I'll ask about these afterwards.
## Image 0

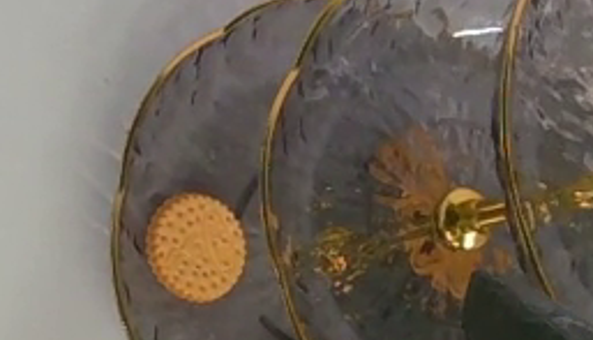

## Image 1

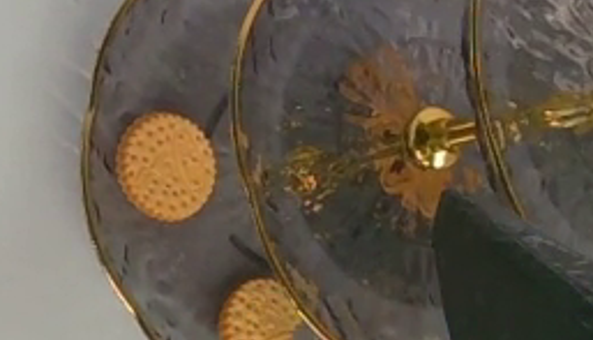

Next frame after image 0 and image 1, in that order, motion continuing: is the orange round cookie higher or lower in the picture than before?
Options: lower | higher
higher
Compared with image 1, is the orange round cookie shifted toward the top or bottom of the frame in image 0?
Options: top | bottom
bottom
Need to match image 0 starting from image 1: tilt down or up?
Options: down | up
up
